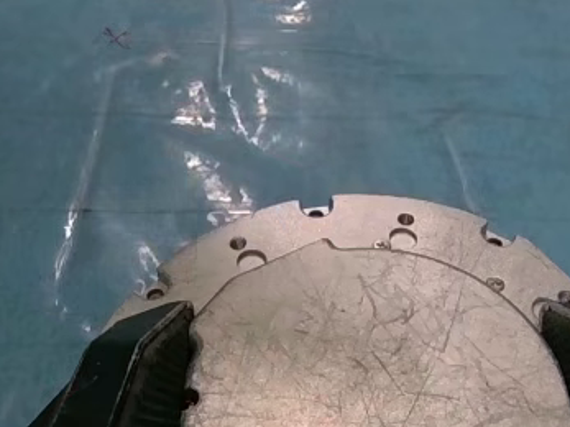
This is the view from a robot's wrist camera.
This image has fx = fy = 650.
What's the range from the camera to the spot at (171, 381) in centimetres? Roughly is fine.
9 cm, roughly.
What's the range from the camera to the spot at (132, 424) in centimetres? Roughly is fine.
7 cm, roughly.
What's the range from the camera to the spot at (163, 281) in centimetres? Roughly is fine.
11 cm, roughly.
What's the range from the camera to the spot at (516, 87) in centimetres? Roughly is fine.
20 cm, roughly.
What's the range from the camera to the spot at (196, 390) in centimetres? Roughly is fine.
9 cm, roughly.
